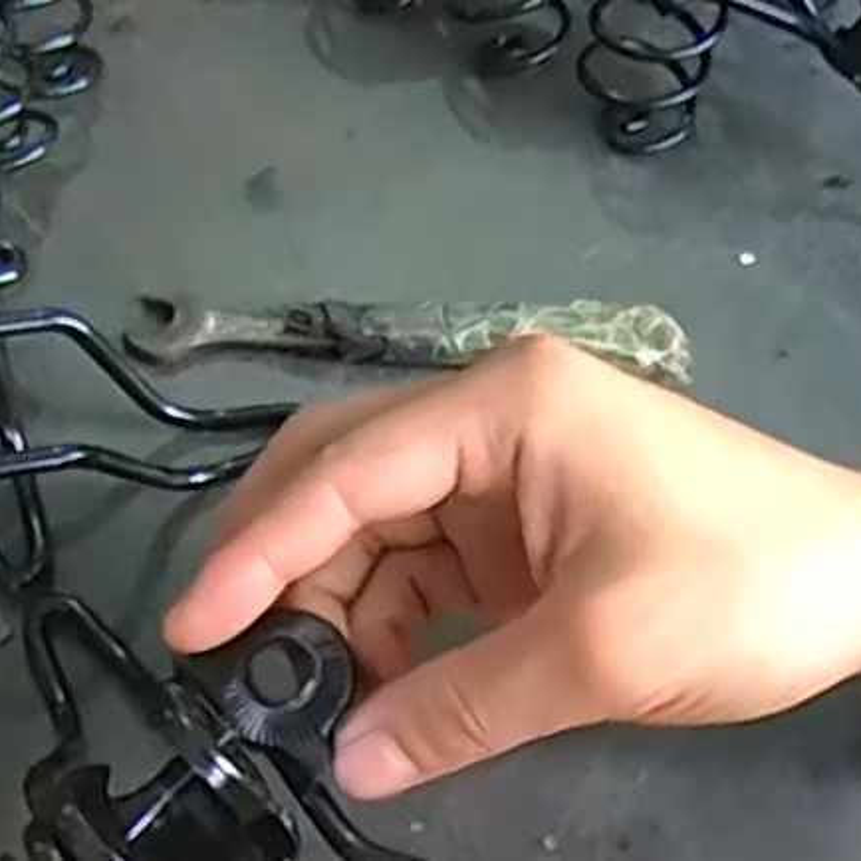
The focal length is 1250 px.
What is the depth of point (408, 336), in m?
0.38
